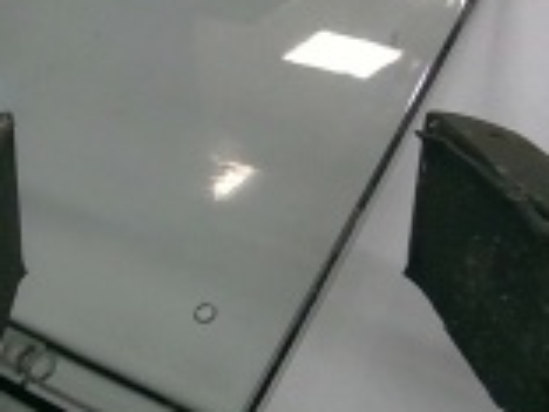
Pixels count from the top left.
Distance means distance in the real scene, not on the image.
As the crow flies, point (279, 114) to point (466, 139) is 0.075 metres.
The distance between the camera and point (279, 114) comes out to 0.163 metres.
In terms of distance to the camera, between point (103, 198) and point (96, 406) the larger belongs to point (103, 198).
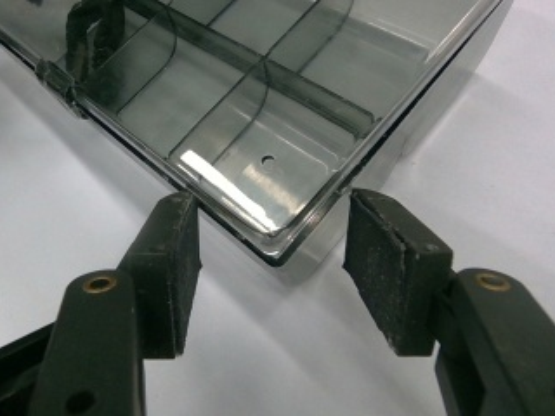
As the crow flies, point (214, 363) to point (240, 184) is 0.068 metres.
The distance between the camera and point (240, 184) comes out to 0.152 metres.
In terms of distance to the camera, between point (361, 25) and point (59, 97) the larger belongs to point (361, 25).
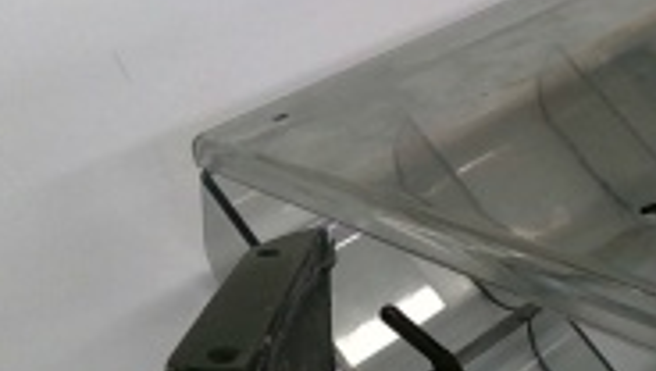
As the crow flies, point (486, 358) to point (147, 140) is 0.110 metres.
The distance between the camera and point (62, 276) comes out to 0.200 metres.
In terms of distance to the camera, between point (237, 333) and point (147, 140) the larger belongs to point (147, 140).
